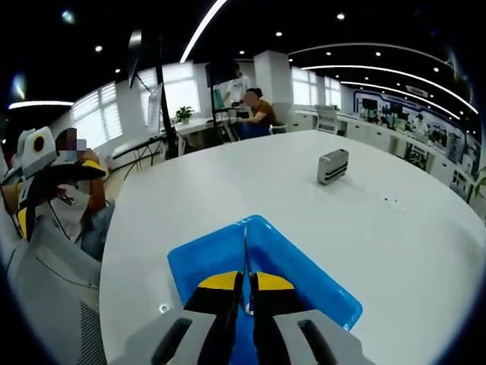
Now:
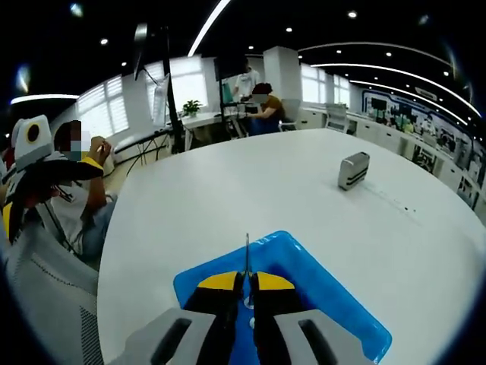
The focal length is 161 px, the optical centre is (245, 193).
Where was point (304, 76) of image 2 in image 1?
[295, 79]
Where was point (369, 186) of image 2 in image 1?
[349, 181]
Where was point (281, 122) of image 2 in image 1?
[272, 126]
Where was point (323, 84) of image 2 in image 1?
[313, 87]
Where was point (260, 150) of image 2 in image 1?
[247, 153]
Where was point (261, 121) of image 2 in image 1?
[252, 125]
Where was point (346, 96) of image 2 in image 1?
[337, 98]
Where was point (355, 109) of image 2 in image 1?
[347, 110]
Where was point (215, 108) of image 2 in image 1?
[207, 114]
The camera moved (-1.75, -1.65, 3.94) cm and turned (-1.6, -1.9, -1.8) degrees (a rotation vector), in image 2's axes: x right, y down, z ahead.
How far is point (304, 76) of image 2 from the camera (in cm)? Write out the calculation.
In image 1: (295, 79)
Lens distortion: too large to triangulate
Depth by eye ≈ 368.4 cm
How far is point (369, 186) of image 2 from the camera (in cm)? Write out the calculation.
In image 1: (349, 181)
Lens distortion: too large to triangulate
Depth by eye ≈ 30.8 cm
